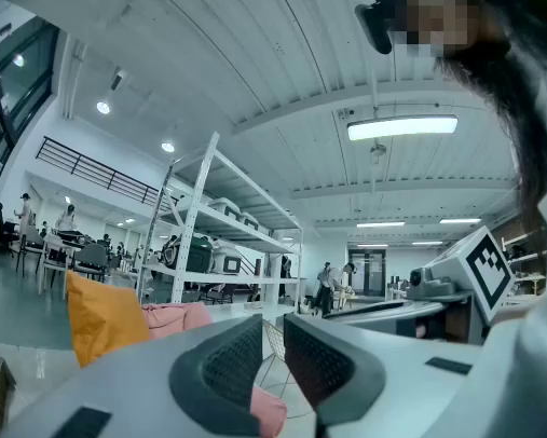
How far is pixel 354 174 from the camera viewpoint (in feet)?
8.686

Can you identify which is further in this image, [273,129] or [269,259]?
[269,259]

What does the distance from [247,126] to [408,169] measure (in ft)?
8.495

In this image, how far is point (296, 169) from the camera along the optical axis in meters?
2.768

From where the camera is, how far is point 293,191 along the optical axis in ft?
11.319

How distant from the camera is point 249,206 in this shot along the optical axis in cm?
195.0

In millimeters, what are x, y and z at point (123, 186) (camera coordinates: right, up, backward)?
(-5200, 1279, -4445)

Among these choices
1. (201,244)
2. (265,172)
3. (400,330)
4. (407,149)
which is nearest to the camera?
(400,330)

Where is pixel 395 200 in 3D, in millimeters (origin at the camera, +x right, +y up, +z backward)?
(2675, 464, -3122)

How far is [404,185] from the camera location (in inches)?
97.97

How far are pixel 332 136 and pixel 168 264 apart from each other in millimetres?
2288

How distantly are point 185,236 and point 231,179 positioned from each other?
2.417 ft

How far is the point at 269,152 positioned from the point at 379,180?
2.032 m

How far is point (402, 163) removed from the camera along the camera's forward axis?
215.8 centimetres

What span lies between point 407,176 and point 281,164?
2.241 m

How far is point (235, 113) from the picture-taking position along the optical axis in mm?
1816

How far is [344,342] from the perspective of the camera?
57mm

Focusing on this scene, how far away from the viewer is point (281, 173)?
2903mm

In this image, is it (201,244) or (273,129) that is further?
(273,129)

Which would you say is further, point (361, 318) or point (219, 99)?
point (219, 99)

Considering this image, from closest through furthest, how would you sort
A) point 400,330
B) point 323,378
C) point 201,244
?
1. point 323,378
2. point 400,330
3. point 201,244

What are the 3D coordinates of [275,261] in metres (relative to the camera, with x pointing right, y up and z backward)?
(0.037, -0.708, -2.625)

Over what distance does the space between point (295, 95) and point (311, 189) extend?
6.406 feet
